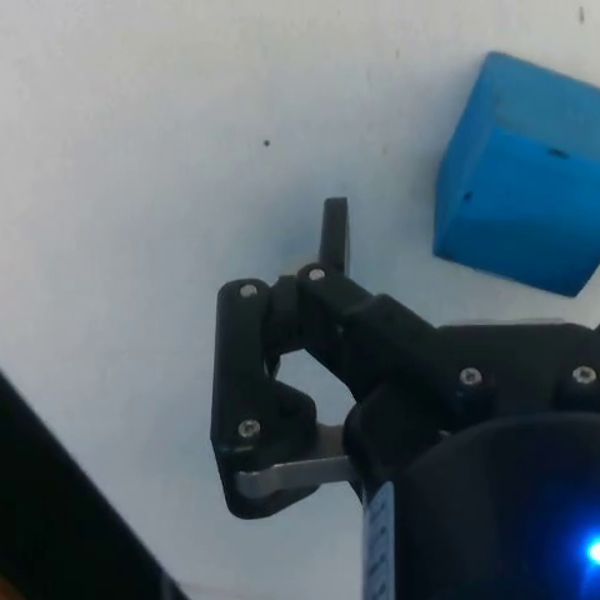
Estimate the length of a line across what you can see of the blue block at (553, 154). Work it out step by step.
Real size ≈ 6.7 cm
Edges: (510, 279), (580, 81)
Apparent size = √((580 − 510)² + (279 − 81)²) = 210 px
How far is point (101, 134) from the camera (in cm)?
27.9
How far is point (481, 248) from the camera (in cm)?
21.9
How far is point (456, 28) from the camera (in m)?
0.240
